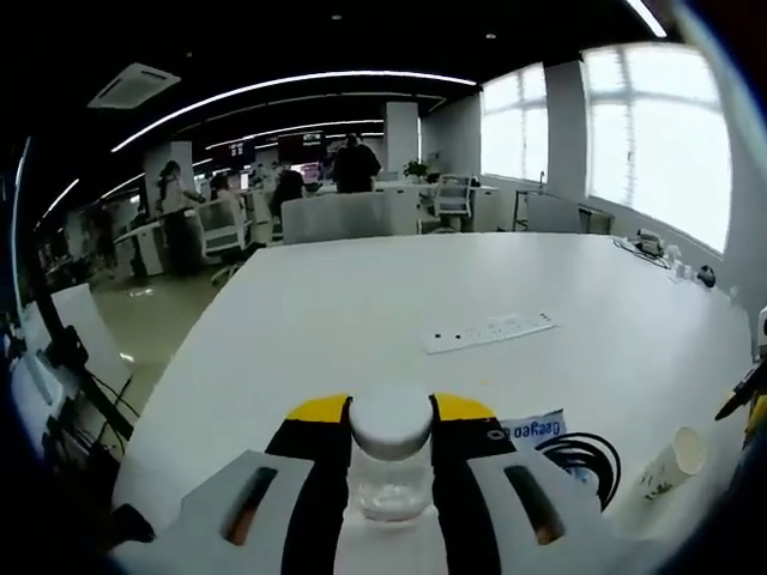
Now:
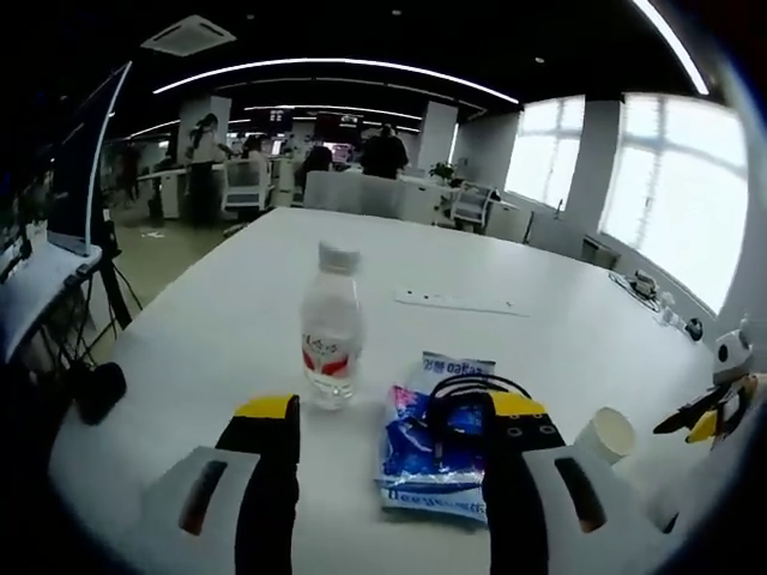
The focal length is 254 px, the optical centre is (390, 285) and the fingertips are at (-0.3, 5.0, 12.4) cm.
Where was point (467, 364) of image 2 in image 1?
[536, 423]
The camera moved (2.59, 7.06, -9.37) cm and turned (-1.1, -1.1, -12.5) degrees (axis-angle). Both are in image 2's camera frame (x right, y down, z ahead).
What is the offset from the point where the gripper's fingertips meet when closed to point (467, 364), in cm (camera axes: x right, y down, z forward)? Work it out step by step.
In image 1: (536, 423)
Lens distortion: too large to triangulate
Estimated depth ≈ 30.3 cm
Right of the camera ≈ 9.9 cm
Down from the camera ≈ 10.2 cm
From the fingertips = (right, down, depth) - fingertips = (9.9, 10.2, 30.3) - (-0.3, 5.0, 12.4) = (10.2, 5.2, 17.9) cm
Would the fingertips close on that exact spot? no
